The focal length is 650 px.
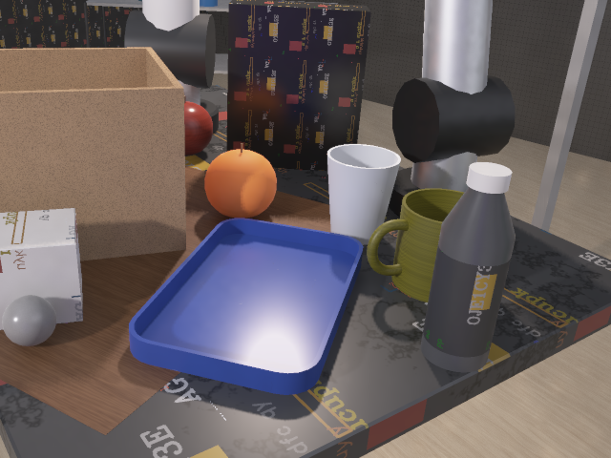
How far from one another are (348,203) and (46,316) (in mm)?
325

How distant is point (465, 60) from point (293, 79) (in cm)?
23.9

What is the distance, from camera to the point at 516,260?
0.706 m

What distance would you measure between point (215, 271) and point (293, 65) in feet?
1.124

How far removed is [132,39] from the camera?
94.1cm

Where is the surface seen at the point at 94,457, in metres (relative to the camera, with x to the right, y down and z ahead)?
(-0.136, 0.147, 0.414)

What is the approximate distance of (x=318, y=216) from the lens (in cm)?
77.4

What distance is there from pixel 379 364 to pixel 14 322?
28.6 cm

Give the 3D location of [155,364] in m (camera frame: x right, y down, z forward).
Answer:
(-0.116, 0.105, 0.500)

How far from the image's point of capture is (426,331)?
1.746ft

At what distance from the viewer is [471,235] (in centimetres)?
47.5

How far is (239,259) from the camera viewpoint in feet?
2.163

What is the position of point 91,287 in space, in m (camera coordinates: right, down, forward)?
(-0.198, 0.054, 0.597)

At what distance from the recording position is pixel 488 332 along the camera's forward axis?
51.2 cm

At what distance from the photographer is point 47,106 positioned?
566mm

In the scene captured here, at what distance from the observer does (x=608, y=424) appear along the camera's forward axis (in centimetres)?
165.0

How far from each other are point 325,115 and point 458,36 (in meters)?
0.228

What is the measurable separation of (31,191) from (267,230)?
0.241 m
